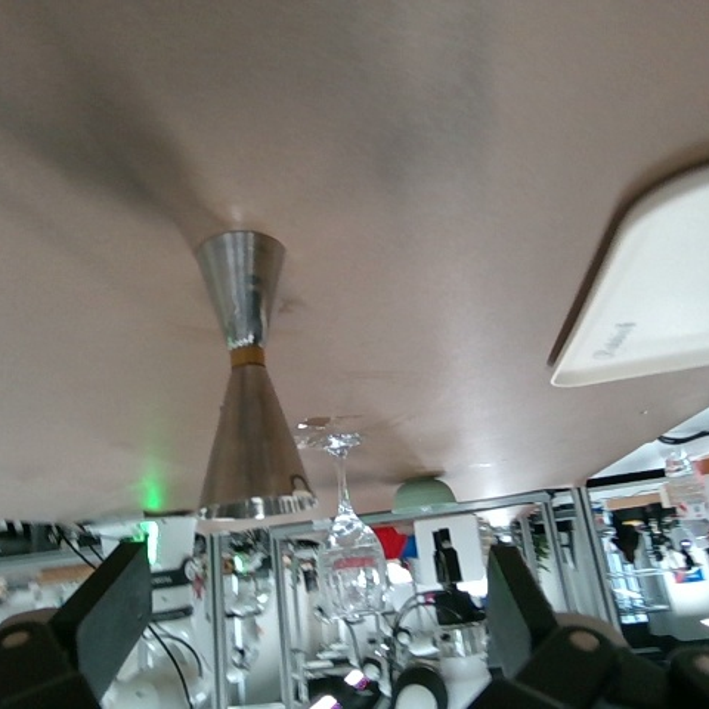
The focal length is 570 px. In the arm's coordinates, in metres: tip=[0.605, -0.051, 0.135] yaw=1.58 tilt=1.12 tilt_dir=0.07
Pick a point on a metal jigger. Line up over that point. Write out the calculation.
Metal jigger: at (256, 479)
Where the gripper would land: (273, 181)
Error right in the picture ~ -0.020 m
Error up in the picture ~ -0.033 m
Picture right, in the arm's axes = (cos(yaw), sin(yaw)) = (cos(1.58), sin(1.58)) = (-0.009, 1.000)
Picture up, in the arm's axes = (-sin(yaw), cos(yaw)) = (-1.000, -0.009)
Move = error right * picture right + error up * picture up = -0.020 * (-0.009, 1.000) + (-0.033) * (-1.000, -0.009) = (0.033, -0.020) m
Goal = tip + move = (0.605, -0.051) + (0.033, -0.020) = (0.638, -0.071) m
Distance to move = sqrt(0.033**2 + (-0.020)**2) = 0.039 m
Lined up before the move (within 0.02 m)? 0.039 >= 0.02, so no
